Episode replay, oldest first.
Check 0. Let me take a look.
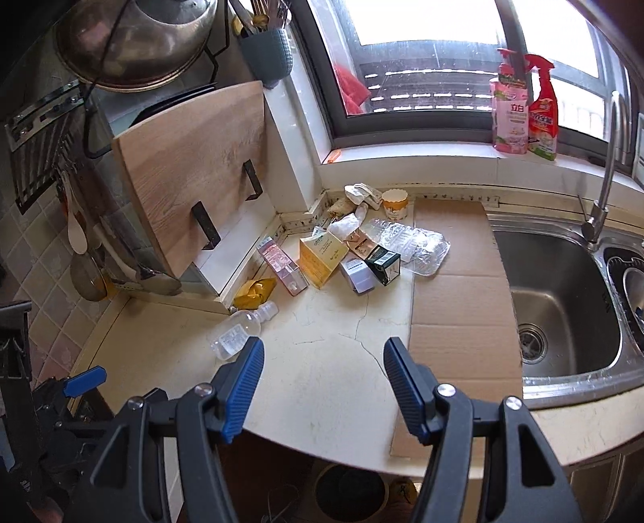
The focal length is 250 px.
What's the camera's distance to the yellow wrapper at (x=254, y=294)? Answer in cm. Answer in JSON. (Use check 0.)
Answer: {"result_cm": 42.2}
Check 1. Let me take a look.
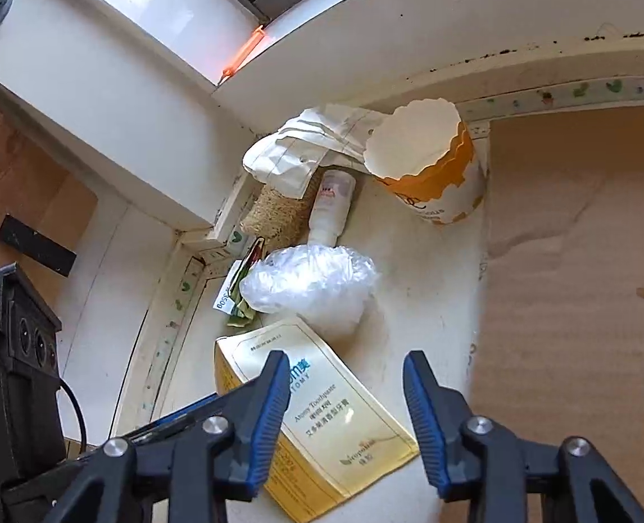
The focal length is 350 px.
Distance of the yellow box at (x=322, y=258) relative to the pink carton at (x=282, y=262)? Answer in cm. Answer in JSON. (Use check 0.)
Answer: {"result_cm": 7.0}
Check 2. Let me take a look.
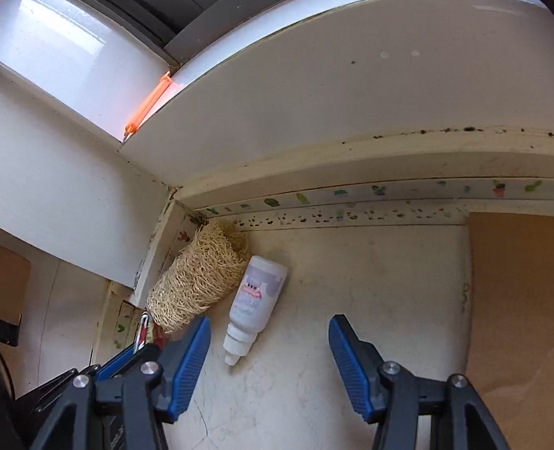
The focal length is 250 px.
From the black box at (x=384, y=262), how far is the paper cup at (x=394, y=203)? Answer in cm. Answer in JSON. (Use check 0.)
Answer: {"result_cm": 17.5}
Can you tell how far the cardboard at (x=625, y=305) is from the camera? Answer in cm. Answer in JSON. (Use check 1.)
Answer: {"result_cm": 9.4}
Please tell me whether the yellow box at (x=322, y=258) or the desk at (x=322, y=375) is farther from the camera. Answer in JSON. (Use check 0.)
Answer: {"result": "yellow box"}
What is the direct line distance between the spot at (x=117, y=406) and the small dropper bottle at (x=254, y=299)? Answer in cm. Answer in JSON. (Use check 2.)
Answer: {"result_cm": 9.7}
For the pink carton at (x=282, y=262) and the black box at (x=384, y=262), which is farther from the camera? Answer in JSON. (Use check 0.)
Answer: {"result": "pink carton"}
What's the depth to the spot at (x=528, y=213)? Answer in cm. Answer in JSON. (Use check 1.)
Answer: {"result_cm": 14.0}
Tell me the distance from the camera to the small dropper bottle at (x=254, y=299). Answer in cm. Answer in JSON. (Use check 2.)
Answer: {"result_cm": 13.9}
